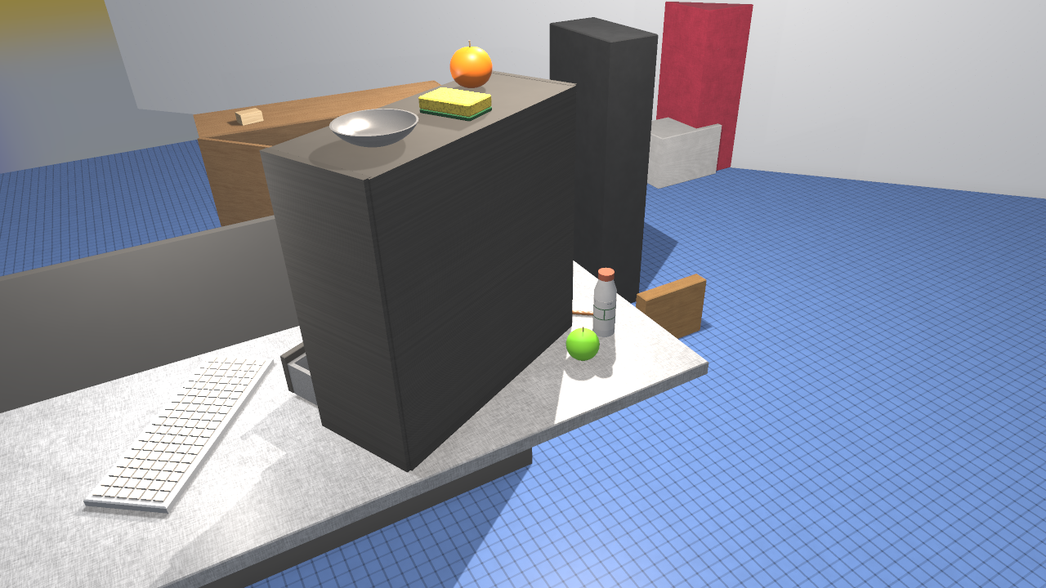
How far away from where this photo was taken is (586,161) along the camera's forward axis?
274.5cm

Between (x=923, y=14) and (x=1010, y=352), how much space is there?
6.322 ft

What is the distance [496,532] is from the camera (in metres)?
2.032

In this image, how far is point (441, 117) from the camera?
3.358 feet

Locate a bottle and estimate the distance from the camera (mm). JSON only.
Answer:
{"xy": [605, 304], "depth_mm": 1326}

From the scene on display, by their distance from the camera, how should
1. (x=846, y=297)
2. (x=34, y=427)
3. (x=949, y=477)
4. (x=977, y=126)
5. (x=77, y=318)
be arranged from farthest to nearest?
(x=977, y=126) > (x=846, y=297) > (x=949, y=477) > (x=77, y=318) > (x=34, y=427)

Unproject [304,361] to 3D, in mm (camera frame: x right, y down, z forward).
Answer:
(-375, 116, 1208)

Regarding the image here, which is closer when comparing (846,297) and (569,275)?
(569,275)

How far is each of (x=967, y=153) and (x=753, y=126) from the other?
1.144 m

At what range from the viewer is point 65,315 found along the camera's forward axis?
1358 millimetres

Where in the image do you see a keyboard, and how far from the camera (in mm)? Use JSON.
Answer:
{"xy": [181, 436], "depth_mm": 1128}

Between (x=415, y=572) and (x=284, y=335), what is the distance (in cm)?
87.7

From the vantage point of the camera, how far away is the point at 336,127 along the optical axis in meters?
0.932

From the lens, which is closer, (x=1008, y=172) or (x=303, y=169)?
(x=303, y=169)

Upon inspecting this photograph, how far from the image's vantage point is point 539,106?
1.081 metres

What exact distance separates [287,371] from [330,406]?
0.129 meters

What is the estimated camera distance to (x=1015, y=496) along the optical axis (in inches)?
82.81

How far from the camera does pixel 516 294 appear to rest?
1184 mm

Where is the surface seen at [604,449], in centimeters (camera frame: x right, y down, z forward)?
(26.7, 51.0, 230.7)
